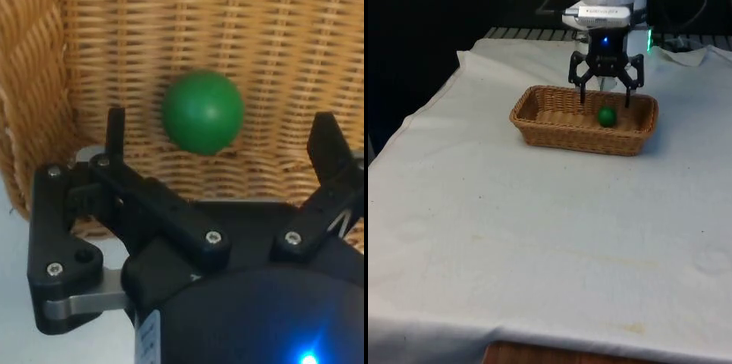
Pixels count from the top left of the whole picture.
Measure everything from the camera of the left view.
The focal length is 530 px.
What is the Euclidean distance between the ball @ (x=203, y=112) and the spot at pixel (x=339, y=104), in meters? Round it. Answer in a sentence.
The ball @ (x=203, y=112) and the spot at pixel (x=339, y=104) sit about 0.09 m from each other.
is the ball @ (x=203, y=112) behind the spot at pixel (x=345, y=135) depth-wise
no
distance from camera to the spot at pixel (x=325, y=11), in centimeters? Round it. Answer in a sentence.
The distance from the camera to the spot at pixel (x=325, y=11) is 28 cm.
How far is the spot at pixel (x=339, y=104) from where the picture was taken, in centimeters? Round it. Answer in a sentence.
The distance from the camera to the spot at pixel (x=339, y=104) is 32 cm.
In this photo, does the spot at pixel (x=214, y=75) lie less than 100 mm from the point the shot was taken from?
no
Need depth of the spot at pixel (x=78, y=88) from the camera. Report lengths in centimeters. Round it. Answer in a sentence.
The spot at pixel (x=78, y=88) lies at roughly 30 cm from the camera.
